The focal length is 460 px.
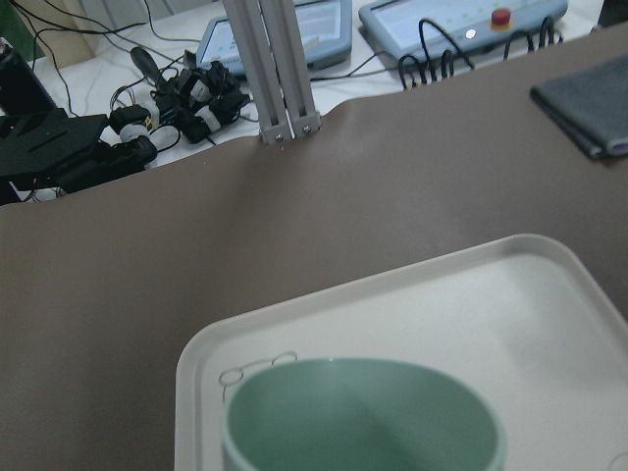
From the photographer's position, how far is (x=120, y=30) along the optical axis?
111.0 centimetres

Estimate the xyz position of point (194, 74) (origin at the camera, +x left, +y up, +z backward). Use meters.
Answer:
(0.204, 0.280, -0.779)

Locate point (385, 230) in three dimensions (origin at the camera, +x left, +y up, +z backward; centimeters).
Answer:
(-6.6, 0.8, -42.7)

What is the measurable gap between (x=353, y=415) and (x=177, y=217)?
360 millimetres

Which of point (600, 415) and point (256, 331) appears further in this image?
point (256, 331)

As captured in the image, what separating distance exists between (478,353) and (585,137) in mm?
254

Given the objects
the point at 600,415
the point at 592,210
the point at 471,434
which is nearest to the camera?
the point at 471,434

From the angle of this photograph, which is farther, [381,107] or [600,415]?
[381,107]

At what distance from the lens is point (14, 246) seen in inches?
19.79

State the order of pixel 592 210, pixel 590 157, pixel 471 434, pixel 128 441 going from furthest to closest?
pixel 590 157 → pixel 592 210 → pixel 128 441 → pixel 471 434

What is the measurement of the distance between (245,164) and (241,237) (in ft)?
0.358

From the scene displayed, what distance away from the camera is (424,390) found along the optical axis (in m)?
0.177

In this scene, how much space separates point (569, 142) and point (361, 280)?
25.7 cm

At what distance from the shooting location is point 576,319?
338 millimetres

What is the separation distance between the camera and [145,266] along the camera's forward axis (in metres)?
0.454

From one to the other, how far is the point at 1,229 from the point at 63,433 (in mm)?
287

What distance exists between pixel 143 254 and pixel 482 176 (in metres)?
0.348

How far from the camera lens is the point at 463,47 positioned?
72.7 cm

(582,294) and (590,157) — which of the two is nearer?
(582,294)

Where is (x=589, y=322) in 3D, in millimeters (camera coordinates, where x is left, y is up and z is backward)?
(-203, -62, -336)

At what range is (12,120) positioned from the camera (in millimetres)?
655

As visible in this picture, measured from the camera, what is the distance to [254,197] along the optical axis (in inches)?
19.16

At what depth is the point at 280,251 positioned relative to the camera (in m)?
0.434
